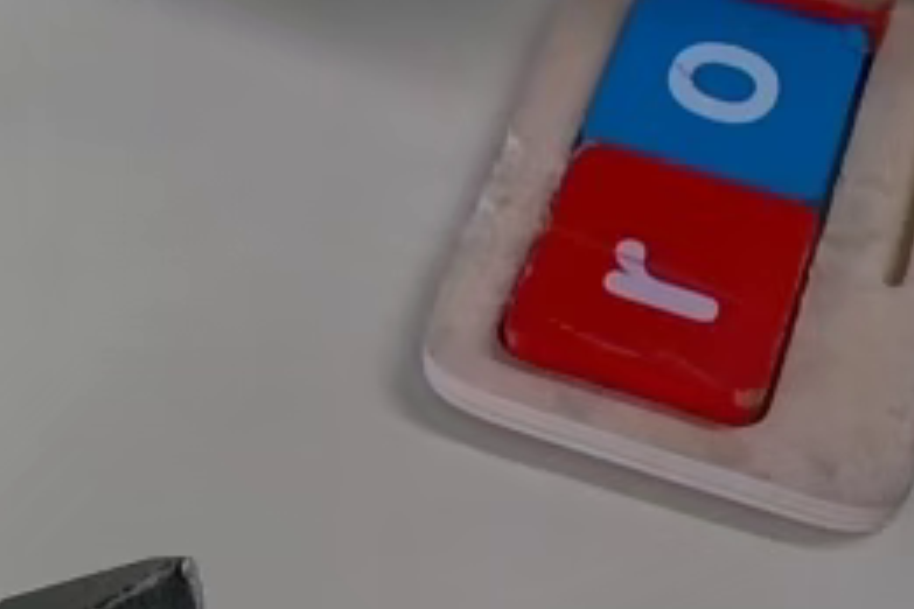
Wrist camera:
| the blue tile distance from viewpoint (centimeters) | 17.2 |
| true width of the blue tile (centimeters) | 3.0 |
